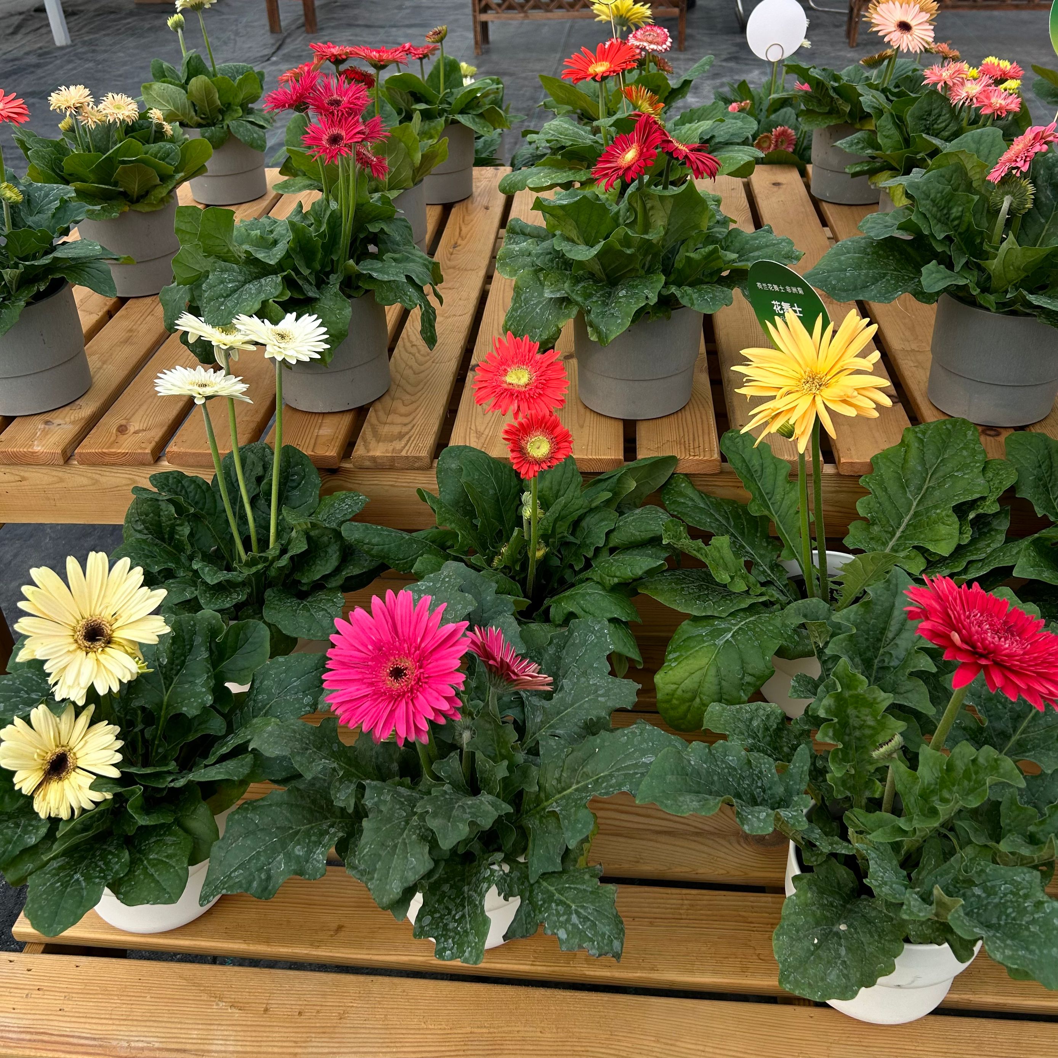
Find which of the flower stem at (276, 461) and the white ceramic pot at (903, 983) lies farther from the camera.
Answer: The flower stem.
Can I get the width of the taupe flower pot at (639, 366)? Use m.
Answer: 0.127 m.
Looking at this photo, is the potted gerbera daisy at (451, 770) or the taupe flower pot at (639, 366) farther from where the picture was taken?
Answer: The taupe flower pot.
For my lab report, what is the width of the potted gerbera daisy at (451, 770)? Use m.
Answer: 0.338 m.
